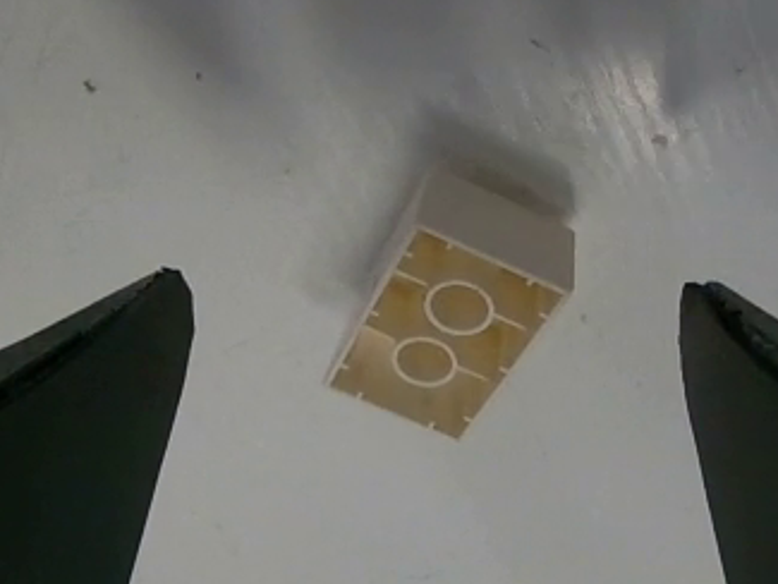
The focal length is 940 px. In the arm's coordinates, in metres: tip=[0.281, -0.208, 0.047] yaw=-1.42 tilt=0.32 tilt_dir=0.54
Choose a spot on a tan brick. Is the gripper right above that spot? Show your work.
Tan brick: at (451, 307)
Going straight down, the gripper lands at: (457, 204)
Gap right in the image ≈ 0.000 m
Gap up in the image ≈ -0.020 m
Image right, in the arm's axes = (cos(yaw), sin(yaw)) = (cos(-1.42), sin(-1.42)) = (0.150, -0.989)
Image up, in the arm's axes = (-sin(yaw), cos(yaw)) = (0.989, 0.150)
Move = gap right × image right + gap up × image up = 0.000 × (0.150, -0.989) + (-0.020) × (0.989, 0.150) = (-0.020, -0.003) m
New position = tip + move = (0.281, -0.208) + (-0.020, -0.003) = (0.261, -0.211) m
Length of the move = √((-0.020)² + (-0.003)²) = 0.02022 m
Lined up (within 0.02 m)? 0.02022 ≥ 0.02, so no
